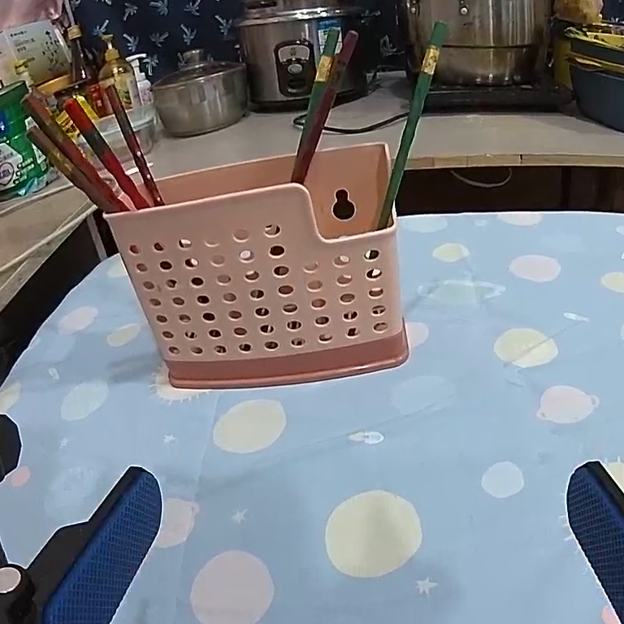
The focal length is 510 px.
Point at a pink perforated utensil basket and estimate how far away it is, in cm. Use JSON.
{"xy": [264, 279], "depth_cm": 31.0}
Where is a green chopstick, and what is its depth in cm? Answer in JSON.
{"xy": [440, 26], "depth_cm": 28.3}
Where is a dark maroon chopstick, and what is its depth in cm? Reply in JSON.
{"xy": [309, 144], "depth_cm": 29.8}
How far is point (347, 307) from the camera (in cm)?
33.0
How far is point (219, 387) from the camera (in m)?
0.360
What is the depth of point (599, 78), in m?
0.647
